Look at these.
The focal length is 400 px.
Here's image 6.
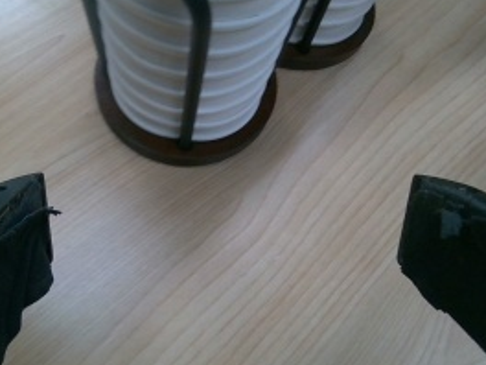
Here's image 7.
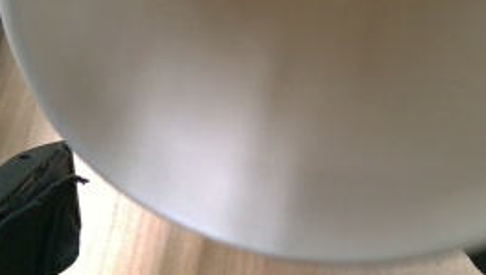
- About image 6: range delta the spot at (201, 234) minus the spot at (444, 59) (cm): -8.4
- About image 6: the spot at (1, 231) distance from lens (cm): 7.0
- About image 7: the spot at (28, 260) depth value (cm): 7.0
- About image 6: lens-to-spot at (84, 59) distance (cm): 23.6
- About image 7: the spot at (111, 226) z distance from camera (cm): 16.1
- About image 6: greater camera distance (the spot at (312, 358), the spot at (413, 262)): spot at (312, 358)
